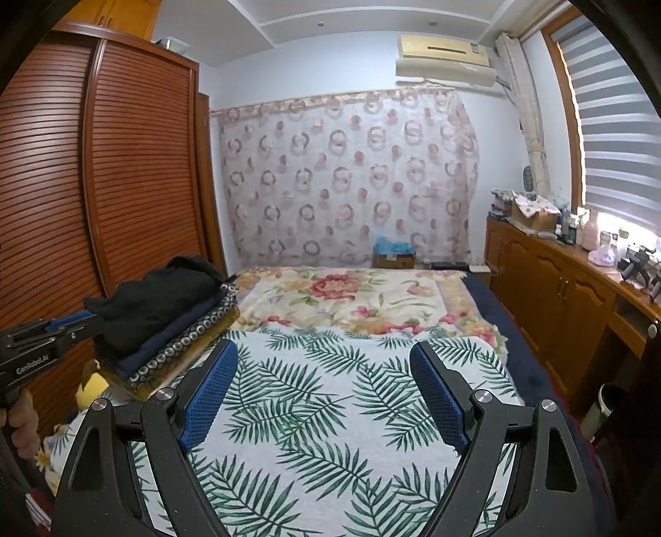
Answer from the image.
What distance is the surface at (382, 91) from the camera at in cm? Say it as you would aloud.
one hundred sixty-five centimetres

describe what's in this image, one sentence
A gripper with two blue-padded fingers is held over a bed with leaf-print and floral covers and a pile of folded fabric, in a bedroom with a wooden wardrobe on the left and wooden cabinets by a window on the right.

Can you tell if the cardboard box at (395, 258) is closer to the camera than the black garment at (165, 294)? Answer yes or no.
no

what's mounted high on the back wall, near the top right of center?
It's a yellowed wall-mounted air conditioner.

